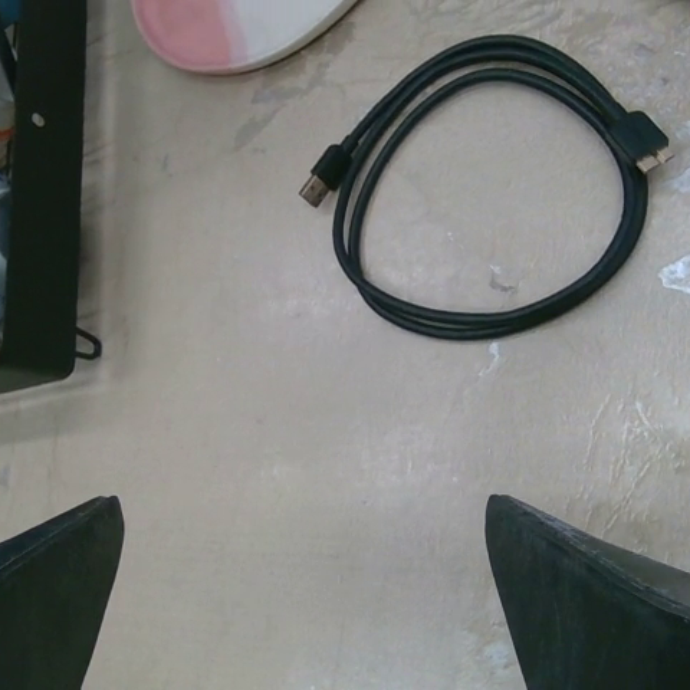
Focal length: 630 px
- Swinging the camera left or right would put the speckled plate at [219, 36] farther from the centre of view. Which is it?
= right
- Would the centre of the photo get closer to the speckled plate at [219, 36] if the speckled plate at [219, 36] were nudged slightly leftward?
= no
